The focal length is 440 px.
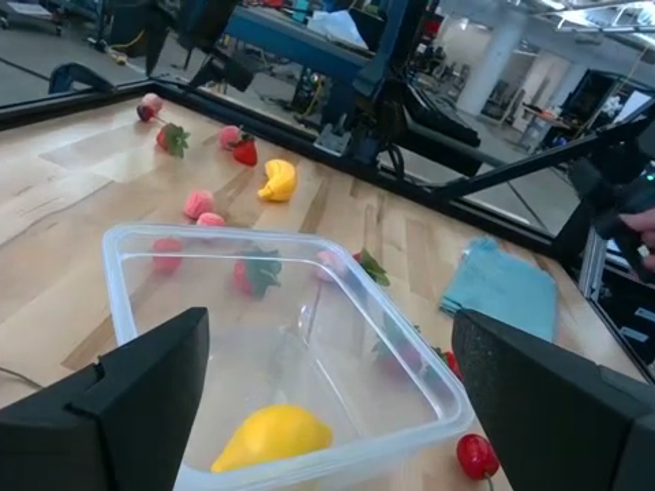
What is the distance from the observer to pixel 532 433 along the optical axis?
0.263 feet

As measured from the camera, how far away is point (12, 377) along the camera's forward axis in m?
0.231

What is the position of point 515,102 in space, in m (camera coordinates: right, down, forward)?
(1.586, -1.212, 3.885)

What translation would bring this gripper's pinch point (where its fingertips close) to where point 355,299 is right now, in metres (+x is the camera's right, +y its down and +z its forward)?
(0.017, 0.016, 0.192)

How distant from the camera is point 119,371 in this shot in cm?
6.8

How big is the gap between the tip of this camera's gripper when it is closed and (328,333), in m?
0.226

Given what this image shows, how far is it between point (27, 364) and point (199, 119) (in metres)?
0.521

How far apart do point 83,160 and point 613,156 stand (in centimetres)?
73.4

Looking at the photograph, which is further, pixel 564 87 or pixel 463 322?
pixel 564 87

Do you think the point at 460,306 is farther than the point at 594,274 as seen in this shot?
No

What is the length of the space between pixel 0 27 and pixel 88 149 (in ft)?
11.664

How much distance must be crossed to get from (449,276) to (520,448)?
461mm

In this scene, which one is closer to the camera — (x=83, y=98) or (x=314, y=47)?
(x=83, y=98)

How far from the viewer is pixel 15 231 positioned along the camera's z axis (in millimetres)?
329

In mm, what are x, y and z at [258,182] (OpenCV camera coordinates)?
(-90, -82, 567)

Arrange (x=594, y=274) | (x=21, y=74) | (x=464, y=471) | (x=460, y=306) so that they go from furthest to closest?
(x=21, y=74) > (x=594, y=274) > (x=460, y=306) > (x=464, y=471)

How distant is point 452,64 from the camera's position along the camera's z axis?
391.3 centimetres

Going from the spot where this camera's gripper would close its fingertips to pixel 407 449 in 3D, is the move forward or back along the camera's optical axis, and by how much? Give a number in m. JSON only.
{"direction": "forward", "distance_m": 0.081}

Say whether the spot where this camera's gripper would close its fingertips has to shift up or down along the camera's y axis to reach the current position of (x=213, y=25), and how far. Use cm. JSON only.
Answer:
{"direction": "up", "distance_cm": 30.4}

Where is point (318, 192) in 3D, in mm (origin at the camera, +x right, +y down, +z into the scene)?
(-13, -71, 599)

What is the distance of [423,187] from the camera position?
705 millimetres

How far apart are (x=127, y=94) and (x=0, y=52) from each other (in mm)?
2801

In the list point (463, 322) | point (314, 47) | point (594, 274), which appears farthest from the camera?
point (314, 47)

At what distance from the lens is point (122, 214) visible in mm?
401

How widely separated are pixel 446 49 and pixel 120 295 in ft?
13.784

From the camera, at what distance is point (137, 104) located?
65.5 centimetres

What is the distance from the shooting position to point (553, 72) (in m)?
3.748
